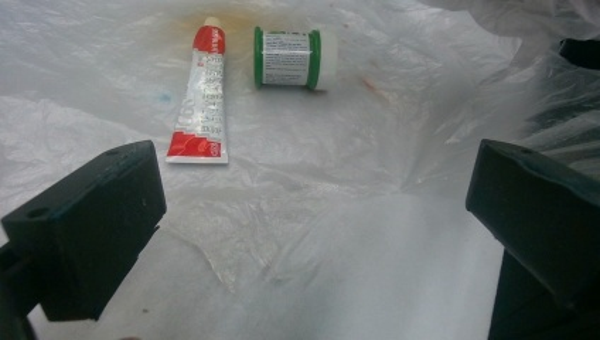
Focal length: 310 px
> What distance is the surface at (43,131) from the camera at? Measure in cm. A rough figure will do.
approx. 17 cm
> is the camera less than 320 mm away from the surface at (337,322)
yes
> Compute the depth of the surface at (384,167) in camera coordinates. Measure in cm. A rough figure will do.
approx. 19 cm
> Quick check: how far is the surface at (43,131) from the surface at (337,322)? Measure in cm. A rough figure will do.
approx. 19 cm
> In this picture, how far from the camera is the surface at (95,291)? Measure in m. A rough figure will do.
approx. 0.06 m
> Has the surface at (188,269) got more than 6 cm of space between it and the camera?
yes
